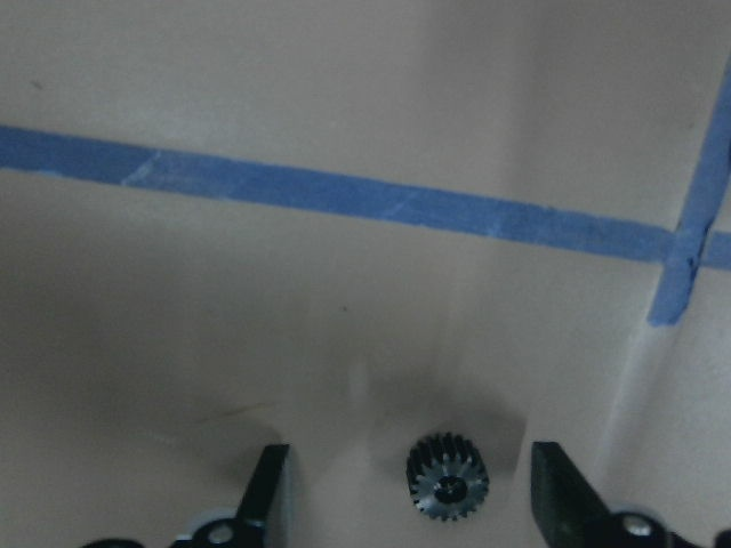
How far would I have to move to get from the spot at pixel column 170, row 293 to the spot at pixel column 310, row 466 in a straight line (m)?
0.062
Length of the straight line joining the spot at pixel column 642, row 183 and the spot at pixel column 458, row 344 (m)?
0.062
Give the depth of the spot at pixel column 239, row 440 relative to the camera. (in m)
0.148
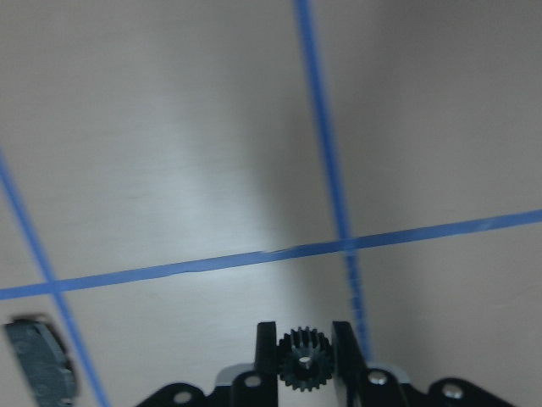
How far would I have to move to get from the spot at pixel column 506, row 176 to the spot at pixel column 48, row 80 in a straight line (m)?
0.329
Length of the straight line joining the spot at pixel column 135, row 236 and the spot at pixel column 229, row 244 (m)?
0.073
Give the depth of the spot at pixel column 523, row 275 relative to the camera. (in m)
0.311
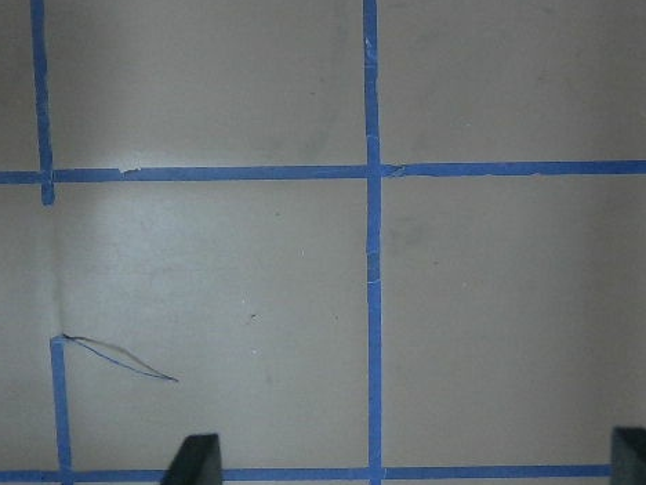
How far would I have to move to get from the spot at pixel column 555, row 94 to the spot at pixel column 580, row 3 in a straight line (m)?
0.067
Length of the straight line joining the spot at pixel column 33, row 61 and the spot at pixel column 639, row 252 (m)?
0.475
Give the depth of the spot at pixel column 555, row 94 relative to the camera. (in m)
0.460
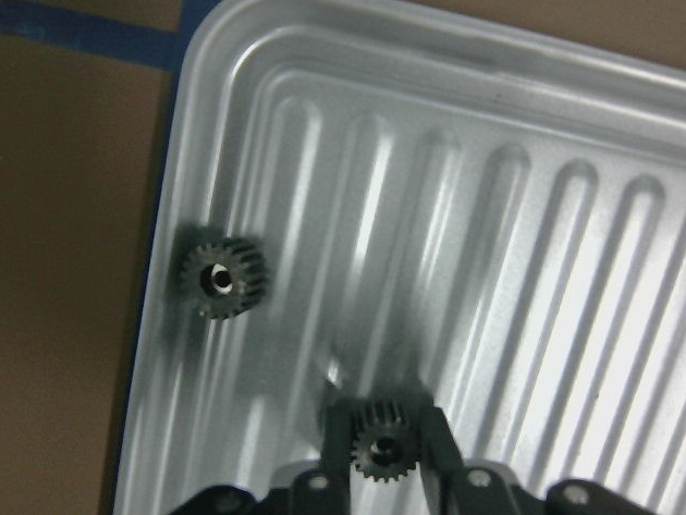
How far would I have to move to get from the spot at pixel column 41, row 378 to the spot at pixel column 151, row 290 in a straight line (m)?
0.052
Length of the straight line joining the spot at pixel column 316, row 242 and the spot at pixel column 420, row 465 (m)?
0.072
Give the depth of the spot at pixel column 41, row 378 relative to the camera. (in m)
0.155
